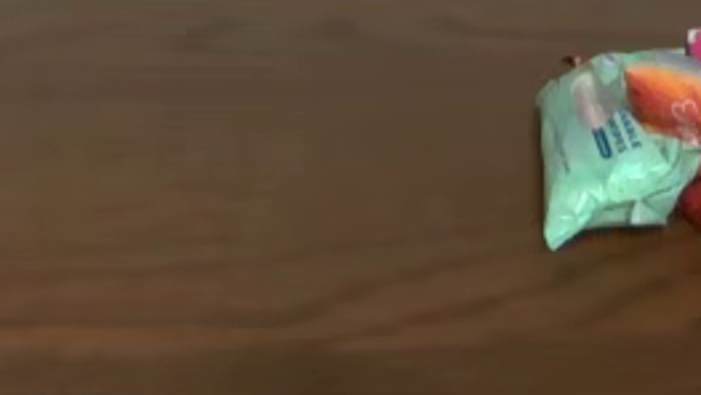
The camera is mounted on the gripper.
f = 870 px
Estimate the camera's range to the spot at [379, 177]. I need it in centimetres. 42.2
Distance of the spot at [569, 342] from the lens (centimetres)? 34.5
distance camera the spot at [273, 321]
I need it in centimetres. 34.1
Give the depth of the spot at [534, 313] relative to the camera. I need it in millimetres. 355
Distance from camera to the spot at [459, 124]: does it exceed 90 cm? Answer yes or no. no
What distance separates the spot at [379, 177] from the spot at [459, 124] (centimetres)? 6.8
